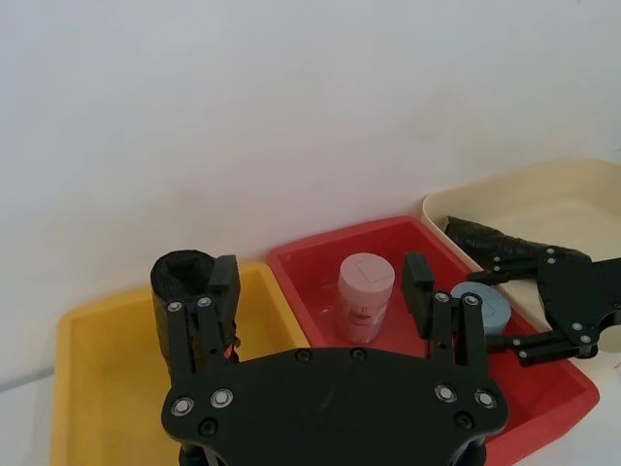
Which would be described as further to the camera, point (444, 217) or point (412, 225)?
point (444, 217)

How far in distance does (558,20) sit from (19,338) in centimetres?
60.8

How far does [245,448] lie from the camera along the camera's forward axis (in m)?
0.09

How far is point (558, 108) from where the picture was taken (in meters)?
0.50

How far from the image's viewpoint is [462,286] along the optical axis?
35.1cm

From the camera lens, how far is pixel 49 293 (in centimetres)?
31.1

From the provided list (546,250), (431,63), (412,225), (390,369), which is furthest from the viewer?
(412,225)

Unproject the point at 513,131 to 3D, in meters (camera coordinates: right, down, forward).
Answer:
(0.260, -0.131, 0.482)

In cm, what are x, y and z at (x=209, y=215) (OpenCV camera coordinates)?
(-8.8, -1.7, 33.7)

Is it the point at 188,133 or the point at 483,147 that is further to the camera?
the point at 483,147

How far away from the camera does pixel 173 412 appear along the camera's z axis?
101mm

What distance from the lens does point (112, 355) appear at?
347 millimetres

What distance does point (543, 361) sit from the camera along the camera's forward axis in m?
0.26

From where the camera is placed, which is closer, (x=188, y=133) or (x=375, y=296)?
(x=188, y=133)

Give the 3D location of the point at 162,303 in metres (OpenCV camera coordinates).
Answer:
(-0.083, 0.039, 0.214)

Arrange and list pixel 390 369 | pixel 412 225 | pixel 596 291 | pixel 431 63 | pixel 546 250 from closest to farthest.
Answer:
pixel 390 369 < pixel 596 291 < pixel 546 250 < pixel 431 63 < pixel 412 225

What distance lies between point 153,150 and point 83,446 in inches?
8.50

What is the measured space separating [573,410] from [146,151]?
36.4 centimetres

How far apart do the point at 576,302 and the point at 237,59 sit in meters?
0.29

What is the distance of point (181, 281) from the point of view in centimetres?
22.7

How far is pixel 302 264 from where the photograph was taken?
15.99 inches

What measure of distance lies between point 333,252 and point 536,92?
1.038ft

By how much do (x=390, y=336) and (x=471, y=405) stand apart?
0.31 meters
